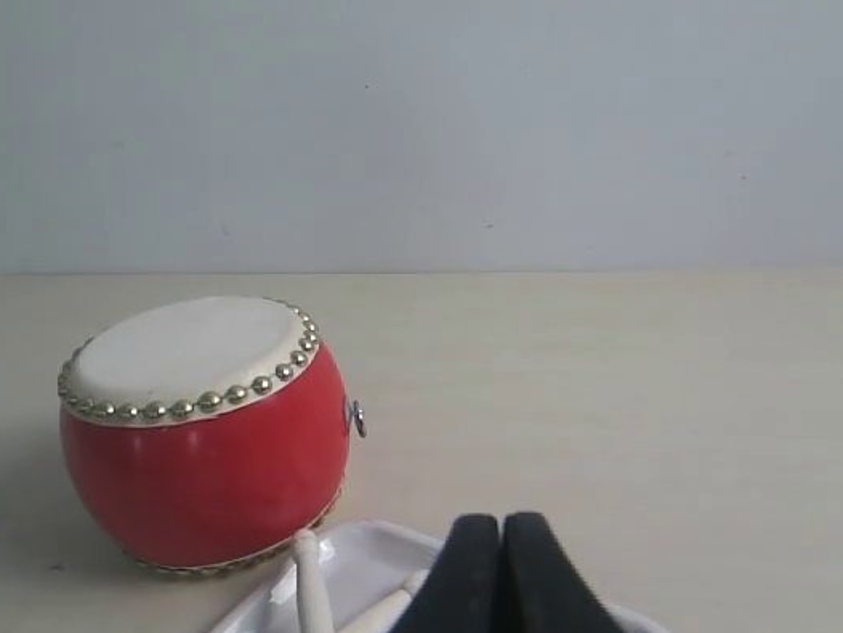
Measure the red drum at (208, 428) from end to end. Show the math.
Actual size ≈ 14.2 cm
Opposite edges: (149, 311), (270, 552)
Size in the image = √((270 − 149)² + (552 − 311)²) = 270 px
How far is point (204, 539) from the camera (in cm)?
37.8
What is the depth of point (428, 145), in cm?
66.6
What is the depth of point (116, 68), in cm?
67.1
